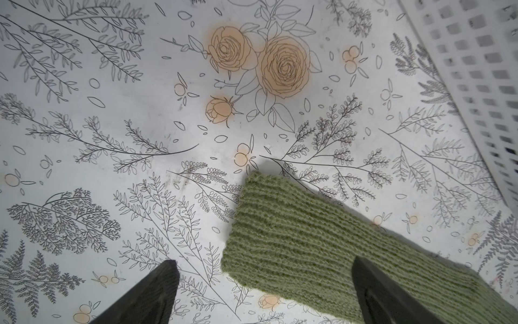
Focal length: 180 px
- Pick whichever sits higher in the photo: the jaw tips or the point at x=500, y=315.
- the jaw tips
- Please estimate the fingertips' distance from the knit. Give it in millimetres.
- 71mm
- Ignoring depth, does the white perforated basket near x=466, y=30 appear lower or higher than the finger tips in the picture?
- higher
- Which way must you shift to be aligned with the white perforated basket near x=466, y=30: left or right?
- right
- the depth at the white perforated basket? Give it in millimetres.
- 104mm
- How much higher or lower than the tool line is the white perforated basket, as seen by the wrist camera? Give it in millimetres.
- 104mm up
